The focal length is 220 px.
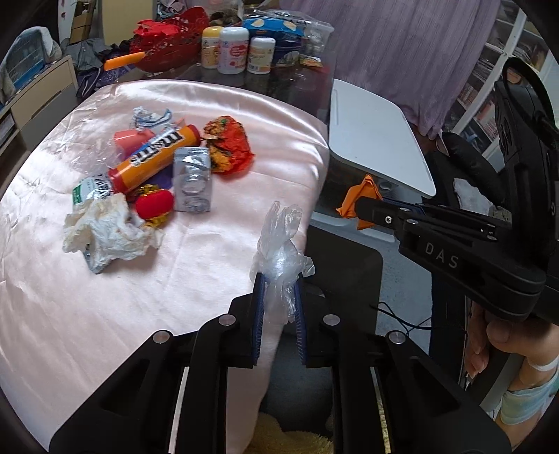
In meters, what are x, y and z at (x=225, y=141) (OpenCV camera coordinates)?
(-0.053, -0.081, 0.194)

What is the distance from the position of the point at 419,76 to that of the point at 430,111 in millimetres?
291

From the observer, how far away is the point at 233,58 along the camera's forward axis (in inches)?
12.82

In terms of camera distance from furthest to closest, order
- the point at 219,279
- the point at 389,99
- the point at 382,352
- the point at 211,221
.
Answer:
the point at 389,99 > the point at 211,221 > the point at 219,279 > the point at 382,352

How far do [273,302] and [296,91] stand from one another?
388 mm

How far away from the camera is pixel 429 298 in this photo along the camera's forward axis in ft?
1.99

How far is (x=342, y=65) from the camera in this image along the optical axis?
1.19 meters

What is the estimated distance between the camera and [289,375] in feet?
1.44

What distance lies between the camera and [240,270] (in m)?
0.17

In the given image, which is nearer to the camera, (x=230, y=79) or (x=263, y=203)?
(x=263, y=203)

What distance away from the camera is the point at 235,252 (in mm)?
174

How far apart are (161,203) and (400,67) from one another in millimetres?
1737

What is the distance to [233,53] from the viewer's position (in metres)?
0.32

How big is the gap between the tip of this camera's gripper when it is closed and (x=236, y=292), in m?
0.05

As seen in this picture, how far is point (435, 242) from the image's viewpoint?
2.92 inches

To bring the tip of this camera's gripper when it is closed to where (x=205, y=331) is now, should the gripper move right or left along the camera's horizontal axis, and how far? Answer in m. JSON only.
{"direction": "left", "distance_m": 0.027}

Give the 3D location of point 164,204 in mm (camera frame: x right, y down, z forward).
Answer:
(-96, -18, 161)

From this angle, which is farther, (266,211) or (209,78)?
(209,78)

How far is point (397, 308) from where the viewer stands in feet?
1.89

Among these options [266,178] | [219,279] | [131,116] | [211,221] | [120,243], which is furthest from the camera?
[131,116]

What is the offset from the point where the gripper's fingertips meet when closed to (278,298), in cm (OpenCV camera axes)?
(-0.1, 0.6, -1.6)

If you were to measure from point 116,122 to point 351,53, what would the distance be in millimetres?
1551

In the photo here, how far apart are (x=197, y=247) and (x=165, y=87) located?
29.9 cm

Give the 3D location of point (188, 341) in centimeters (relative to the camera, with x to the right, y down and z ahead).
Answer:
(-3.6, 4.6, 7.0)

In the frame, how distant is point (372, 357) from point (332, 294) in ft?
0.94

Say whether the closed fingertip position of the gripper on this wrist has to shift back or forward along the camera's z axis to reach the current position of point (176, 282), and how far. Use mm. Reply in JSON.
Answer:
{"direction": "forward", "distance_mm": 21}
